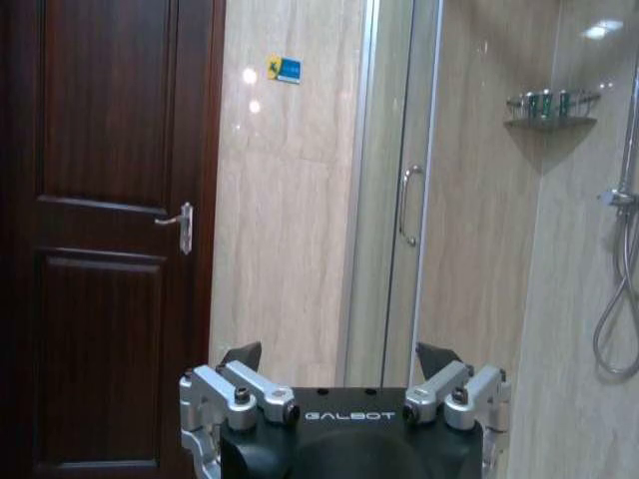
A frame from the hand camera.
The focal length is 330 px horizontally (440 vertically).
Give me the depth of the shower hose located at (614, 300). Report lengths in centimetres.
113 cm
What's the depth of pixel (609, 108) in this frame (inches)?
46 in
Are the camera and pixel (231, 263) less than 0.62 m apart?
No
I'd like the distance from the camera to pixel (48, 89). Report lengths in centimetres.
115 cm
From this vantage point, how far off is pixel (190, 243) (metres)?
1.28 m
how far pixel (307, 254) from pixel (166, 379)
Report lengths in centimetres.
70 cm
